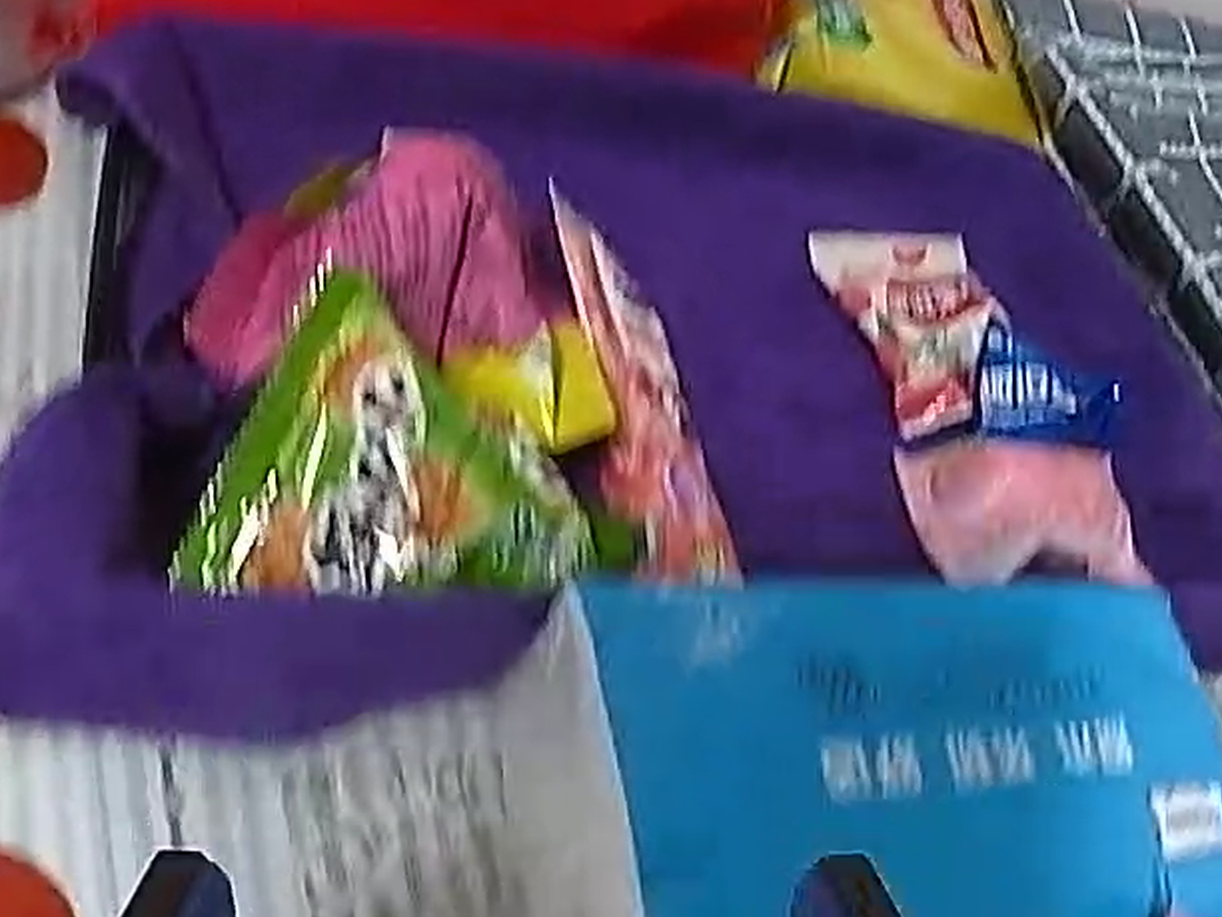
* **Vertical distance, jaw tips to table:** 4.4 inches.
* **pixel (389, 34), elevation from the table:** 1.4 inches.
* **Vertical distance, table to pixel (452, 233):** 2.5 inches.
